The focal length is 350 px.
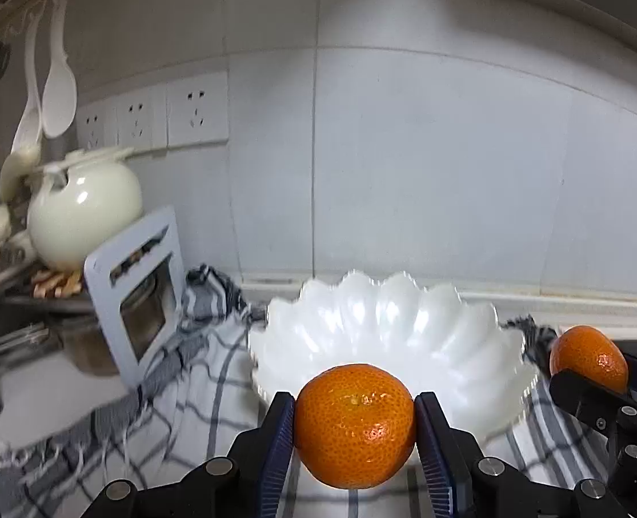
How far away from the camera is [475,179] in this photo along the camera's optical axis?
0.408 meters

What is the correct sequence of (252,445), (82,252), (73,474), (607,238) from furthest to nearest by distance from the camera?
(607,238) > (82,252) > (73,474) > (252,445)

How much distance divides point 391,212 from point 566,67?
1.058 feet

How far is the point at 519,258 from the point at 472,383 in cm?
21.1

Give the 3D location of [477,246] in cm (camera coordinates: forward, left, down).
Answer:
(44.4, -21.6, -2.1)

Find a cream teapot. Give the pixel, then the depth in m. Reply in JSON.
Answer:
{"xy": [81, 214], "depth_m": 0.315}

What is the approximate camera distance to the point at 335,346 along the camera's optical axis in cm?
40.2

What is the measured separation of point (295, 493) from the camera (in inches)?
9.44

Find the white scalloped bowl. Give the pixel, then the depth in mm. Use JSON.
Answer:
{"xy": [393, 323], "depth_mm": 433}

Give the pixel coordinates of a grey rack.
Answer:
[139, 289]

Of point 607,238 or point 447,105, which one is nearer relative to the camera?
point 447,105

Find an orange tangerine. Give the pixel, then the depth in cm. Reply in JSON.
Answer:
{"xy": [356, 426], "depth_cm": 9.4}

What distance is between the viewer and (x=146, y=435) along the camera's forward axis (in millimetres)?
284

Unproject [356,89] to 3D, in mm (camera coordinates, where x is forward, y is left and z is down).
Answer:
(384, -40, -204)

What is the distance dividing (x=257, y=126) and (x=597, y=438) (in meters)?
0.506

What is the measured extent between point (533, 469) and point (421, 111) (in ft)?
1.333

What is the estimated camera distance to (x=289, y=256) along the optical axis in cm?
48.0

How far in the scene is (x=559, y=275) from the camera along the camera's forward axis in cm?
44.2

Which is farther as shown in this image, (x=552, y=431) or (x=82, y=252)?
(x=82, y=252)

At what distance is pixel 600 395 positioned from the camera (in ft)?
0.332

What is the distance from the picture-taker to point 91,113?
1.343 ft
